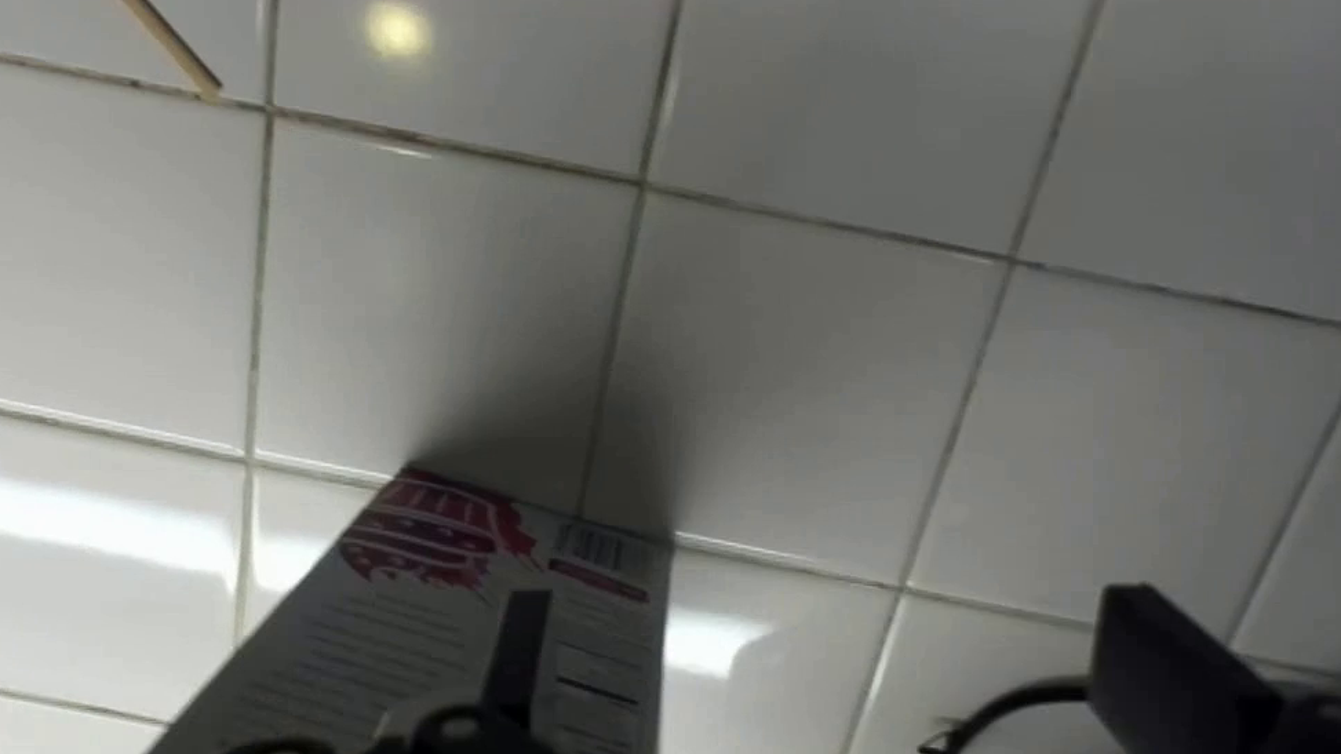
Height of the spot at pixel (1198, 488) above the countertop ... 0.0 cm
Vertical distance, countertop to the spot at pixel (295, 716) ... 13.9 cm
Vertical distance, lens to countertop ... 31.0 cm
